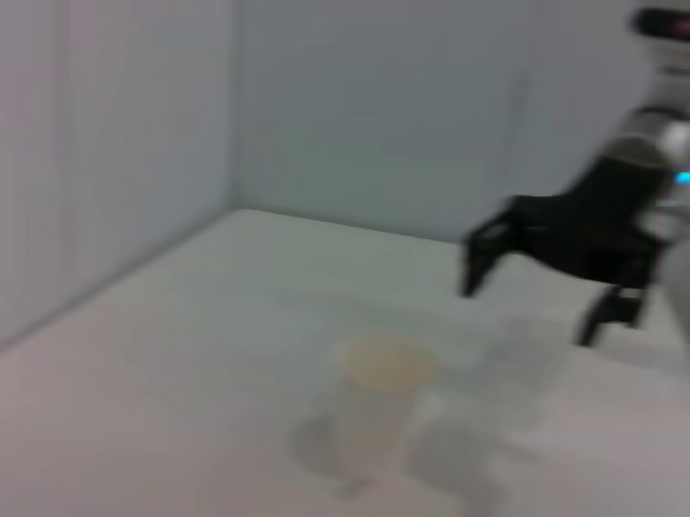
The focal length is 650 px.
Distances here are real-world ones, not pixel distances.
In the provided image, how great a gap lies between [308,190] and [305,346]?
38.8 cm

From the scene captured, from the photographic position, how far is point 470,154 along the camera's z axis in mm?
877

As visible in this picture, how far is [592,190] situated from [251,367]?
310 mm

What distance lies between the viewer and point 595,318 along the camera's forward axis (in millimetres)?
416

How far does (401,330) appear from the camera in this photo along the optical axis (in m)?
0.663

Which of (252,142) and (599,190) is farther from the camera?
(252,142)

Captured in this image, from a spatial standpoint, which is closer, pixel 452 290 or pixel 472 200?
pixel 452 290

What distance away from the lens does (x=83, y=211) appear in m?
0.639

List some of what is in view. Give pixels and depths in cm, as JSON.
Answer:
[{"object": "cup", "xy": [377, 416], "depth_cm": 41.8}]

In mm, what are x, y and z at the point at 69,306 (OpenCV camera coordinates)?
(-259, 44, 639)

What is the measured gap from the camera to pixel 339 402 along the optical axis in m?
0.430

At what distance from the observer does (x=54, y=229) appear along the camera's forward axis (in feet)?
1.978

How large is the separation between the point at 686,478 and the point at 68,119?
585 millimetres

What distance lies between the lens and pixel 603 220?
41.8 cm

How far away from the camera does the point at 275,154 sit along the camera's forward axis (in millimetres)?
947

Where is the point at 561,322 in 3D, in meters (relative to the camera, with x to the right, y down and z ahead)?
(0.243, 0.067, 0.719)

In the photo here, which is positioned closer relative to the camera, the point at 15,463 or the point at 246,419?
the point at 15,463

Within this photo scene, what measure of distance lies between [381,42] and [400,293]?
0.340 m
